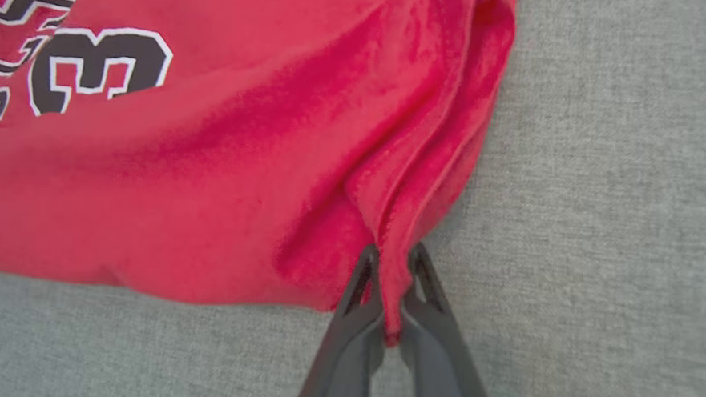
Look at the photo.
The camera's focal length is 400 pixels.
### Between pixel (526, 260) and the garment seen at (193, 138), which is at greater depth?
the garment seen at (193, 138)

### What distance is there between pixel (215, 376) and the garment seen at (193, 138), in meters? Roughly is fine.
approximately 0.08 meters

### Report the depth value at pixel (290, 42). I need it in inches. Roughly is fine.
approximately 6 inches

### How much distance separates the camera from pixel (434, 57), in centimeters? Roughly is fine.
approximately 12 centimeters

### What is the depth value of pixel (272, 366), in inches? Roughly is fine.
approximately 4 inches

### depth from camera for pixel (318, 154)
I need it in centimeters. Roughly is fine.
approximately 13 centimeters

